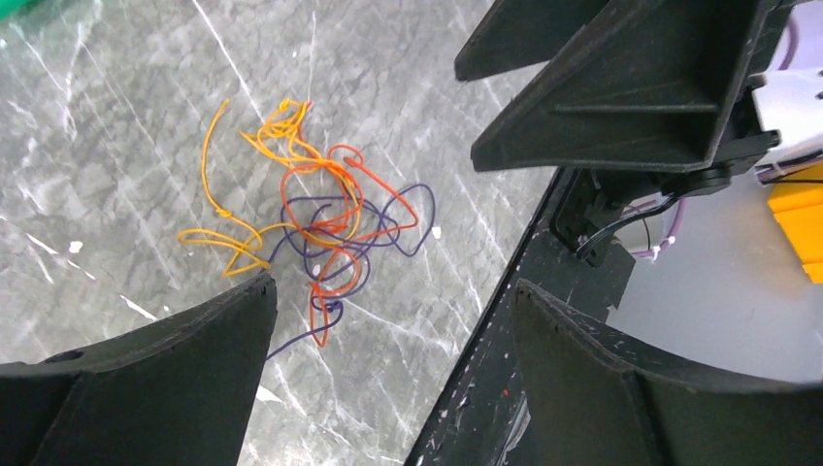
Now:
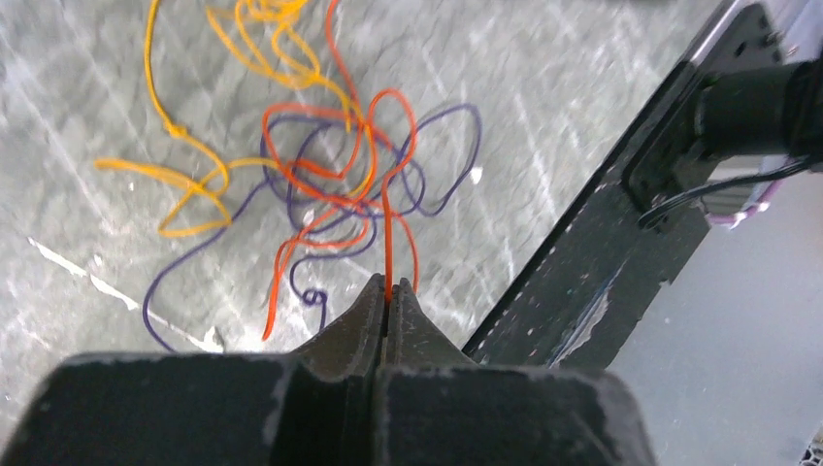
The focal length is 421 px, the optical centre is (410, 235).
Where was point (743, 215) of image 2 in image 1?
[659, 247]
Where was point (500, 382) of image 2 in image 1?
on the gripper
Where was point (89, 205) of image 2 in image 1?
[162, 268]
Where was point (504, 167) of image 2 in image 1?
[456, 225]
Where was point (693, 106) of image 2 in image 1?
[588, 170]
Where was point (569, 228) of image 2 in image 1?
[518, 268]
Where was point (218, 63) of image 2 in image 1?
[249, 170]
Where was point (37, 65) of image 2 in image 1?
[136, 180]
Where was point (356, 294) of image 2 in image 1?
[358, 327]
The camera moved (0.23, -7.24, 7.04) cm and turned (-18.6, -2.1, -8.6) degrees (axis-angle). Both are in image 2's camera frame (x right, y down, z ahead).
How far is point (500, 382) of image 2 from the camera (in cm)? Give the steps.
Match in image 1: it moves with the camera, so can't triangulate
Estimated depth ≈ 3.3 cm
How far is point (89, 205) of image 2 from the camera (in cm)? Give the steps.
Match in image 1: (162, 268)
Lens distortion: small
With the camera's turn undone = (162, 268) rotated by (18.6, 2.1, 8.6) degrees = (181, 92)
Parallax in y = 92 - 205 = -113 px
Pixels from centre = 92 - 235 = -143 px
Depth = (focal length · move down - pixels from centre · move ahead) / parallax = (421 · (-7.24) - (-143) · 7.04) / (-113) = (-3048.04 - (-1006.72)) / (-113) = -2041.32 / (-113) = 18.1 cm
